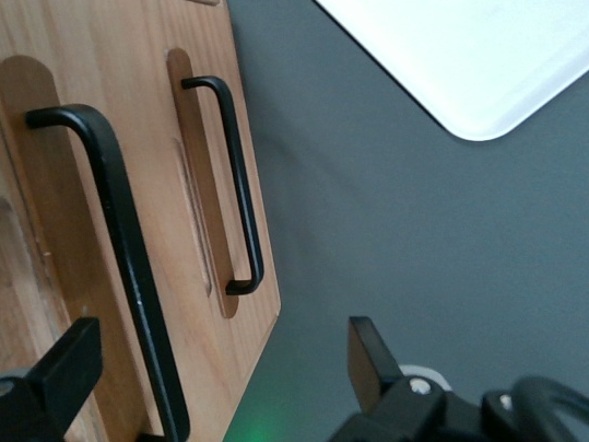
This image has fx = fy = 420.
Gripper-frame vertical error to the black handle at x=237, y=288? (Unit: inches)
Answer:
down 2.1
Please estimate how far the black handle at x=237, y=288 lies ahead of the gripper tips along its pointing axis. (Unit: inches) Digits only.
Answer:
6.7
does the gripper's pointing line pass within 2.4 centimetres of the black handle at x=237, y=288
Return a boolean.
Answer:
False
